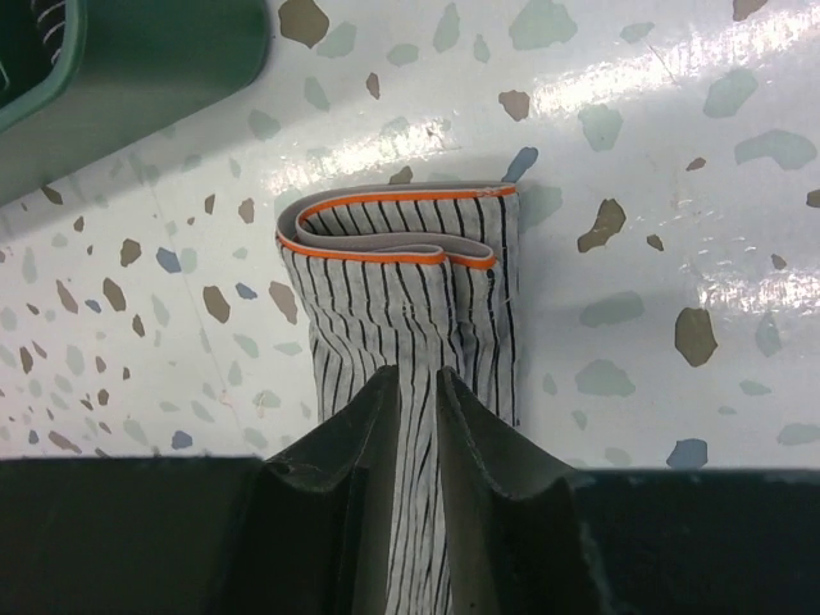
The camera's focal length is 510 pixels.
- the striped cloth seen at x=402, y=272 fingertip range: 4.3cm
